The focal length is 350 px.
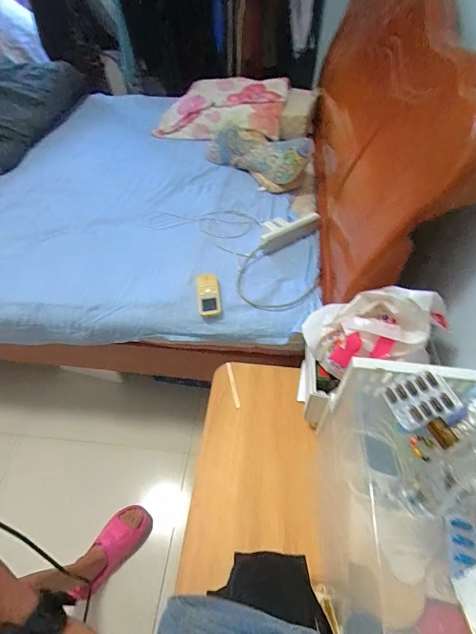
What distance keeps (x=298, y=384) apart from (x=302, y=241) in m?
0.453

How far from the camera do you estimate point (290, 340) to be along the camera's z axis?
0.861 meters

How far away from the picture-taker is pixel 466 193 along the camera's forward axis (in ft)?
1.743

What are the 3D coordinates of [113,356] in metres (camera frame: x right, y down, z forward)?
(-0.357, 0.113, 1.009)

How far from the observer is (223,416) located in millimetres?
761

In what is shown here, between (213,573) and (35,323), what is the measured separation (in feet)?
2.364

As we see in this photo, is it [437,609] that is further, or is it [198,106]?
[198,106]

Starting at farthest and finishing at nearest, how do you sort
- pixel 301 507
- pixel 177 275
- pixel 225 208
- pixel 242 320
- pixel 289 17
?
pixel 289 17, pixel 225 208, pixel 177 275, pixel 242 320, pixel 301 507

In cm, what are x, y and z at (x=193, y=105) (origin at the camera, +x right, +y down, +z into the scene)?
(-18.0, -84.9, 141.0)

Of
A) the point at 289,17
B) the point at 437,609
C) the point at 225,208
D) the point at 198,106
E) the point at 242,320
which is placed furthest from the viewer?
the point at 289,17

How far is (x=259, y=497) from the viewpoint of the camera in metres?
0.676

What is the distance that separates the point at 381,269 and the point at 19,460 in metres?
1.375

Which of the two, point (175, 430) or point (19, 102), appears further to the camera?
point (19, 102)

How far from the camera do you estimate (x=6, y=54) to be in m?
1.854

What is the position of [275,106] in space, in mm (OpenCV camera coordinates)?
(143, -795, 1332)

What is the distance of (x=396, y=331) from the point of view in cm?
63.0

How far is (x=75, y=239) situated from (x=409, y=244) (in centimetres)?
98.1

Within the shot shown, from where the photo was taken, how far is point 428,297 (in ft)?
1.844

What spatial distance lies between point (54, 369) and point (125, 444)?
408 millimetres

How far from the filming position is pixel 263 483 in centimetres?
69.2

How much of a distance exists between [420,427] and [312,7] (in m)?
1.979

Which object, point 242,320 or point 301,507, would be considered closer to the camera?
point 301,507

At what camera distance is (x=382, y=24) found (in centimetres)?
96.5
